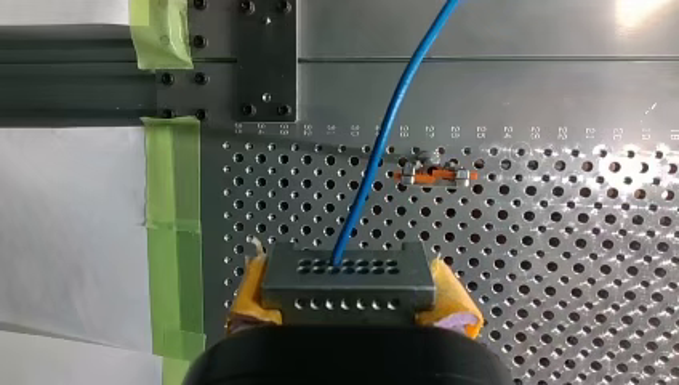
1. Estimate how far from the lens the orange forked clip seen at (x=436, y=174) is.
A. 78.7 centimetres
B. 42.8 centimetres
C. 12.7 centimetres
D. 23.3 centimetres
D
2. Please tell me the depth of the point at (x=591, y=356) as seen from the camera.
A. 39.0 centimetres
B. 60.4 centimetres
A
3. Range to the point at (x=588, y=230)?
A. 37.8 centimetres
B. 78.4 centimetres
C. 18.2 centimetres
A
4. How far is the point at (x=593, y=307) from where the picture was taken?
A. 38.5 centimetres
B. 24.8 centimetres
A
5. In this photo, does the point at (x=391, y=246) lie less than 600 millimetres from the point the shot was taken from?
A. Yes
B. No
A
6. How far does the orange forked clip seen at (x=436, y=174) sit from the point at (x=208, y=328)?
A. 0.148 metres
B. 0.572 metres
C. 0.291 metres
C
